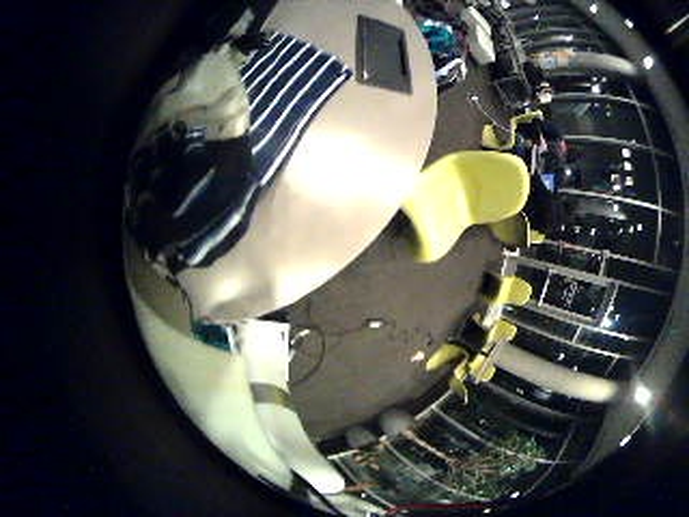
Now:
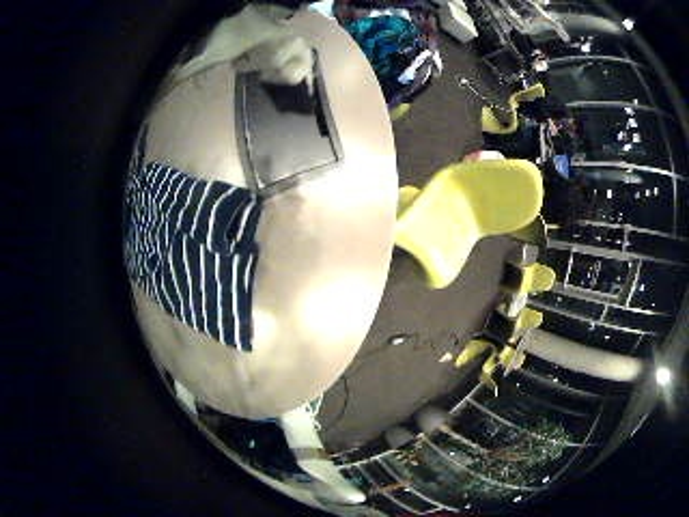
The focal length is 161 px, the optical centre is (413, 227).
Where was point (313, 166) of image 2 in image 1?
[394, 85]
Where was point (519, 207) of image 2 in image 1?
[507, 197]
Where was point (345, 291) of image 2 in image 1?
[389, 167]
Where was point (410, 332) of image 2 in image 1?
[387, 319]
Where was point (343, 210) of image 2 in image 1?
[403, 115]
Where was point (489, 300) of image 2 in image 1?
[466, 306]
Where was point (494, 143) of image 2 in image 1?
hidden
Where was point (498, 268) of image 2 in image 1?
[478, 276]
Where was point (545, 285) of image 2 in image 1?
[521, 299]
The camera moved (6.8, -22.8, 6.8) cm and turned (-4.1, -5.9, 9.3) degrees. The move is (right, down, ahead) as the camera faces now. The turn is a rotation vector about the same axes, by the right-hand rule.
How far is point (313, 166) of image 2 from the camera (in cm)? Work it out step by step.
Match in image 1: (394, 85)
Lens distortion: too large to triangulate
Depth ≈ 18.2 cm
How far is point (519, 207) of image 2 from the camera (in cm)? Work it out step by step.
Match in image 1: (507, 197)
Lens distortion: too large to triangulate
Depth ≈ 69.3 cm
